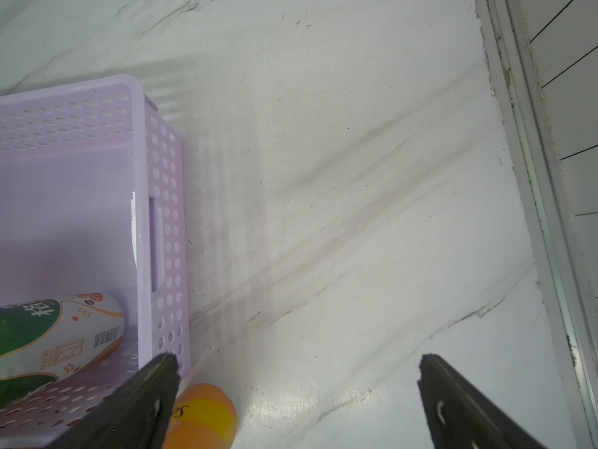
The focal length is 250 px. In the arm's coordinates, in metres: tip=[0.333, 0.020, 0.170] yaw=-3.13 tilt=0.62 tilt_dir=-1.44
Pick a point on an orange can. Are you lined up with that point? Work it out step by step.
Orange can: at (204, 421)
Spot straight below the gripper: (312, 305)
Gap right in the picture ≈ -0.085 m
Gap up in the picture ≈ -0.080 m
Picture right, in the arm's axes = (cos(yaw), sin(yaw)) = (cos(-3.13), sin(-3.13)) = (-1.000, -0.012)
Picture up, in the arm's axes = (-sin(yaw), cos(yaw)) = (0.012, -1.000)
Move = gap right · picture right + gap up · picture up = -0.085 · (-1.000, -0.012) + (-0.080) · (0.012, -1.000) = (0.084, 0.081) m
New position = tip + move = (0.333, 0.020) + (0.084, 0.081) = (0.417, 0.101) m
Distance to move = √(0.084² + 0.081²) = 0.117 m
Lined up (within 0.02 m)? 0.117 ≥ 0.02, so no
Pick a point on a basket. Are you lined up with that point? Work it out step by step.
Basket: at (67, 216)
Spot straight below the gripper: (312, 305)
Gap right in the picture ≈ -0.274 m
Gap up in the picture ≈ 0.084 m
Picture right, in the arm's axes = (cos(yaw), sin(yaw)) = (cos(-3.13), sin(-3.13)) = (-1.000, -0.012)
Picture up, in the arm's axes = (-sin(yaw), cos(yaw)) = (0.012, -1.000)
Move = gap right · picture right + gap up · picture up = -0.274 · (-1.000, -0.012) + 0.084 · (0.012, -1.000) = (0.275, -0.081) m
New position = tip + move = (0.333, 0.020) + (0.275, -0.081) = (0.608, -0.061) m
Distance to move = √(0.275² + (-0.081)²) = 0.287 m
Lined up (within 0.02 m)? 0.287 ≥ 0.02, so no
